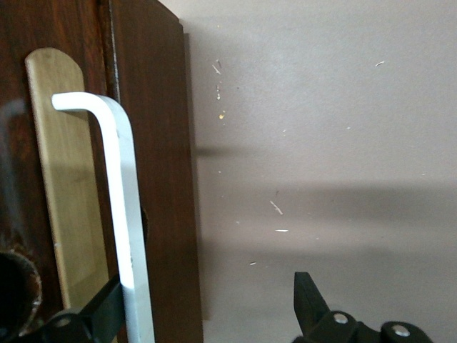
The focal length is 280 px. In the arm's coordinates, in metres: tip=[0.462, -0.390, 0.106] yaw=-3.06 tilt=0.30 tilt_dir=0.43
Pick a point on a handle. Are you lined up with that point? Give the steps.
Handle: pixel (121, 200)
Spot straight below the gripper: (252, 216)
Offset right in the image: about -0.028 m
Offset up in the image: about 0.059 m
Image right, in the arm's axes = (cos(yaw), sin(yaw)) = (cos(-3.06), sin(-3.06)) = (-0.997, -0.082)
Image up, in the arm's axes = (-sin(yaw), cos(yaw)) = (0.082, -0.997)
Move = offset right * image right + offset up * image up = -0.028 * (-0.997, -0.082) + 0.059 * (0.082, -0.997) = (0.033, -0.057) m
New position = tip + move = (0.462, -0.390) + (0.033, -0.057) = (0.495, -0.447) m
Length of the move = sqrt(0.033^2 + (-0.057)^2) = 0.066 m
Lined up (within 0.02 m)? 0.066 >= 0.02, so no
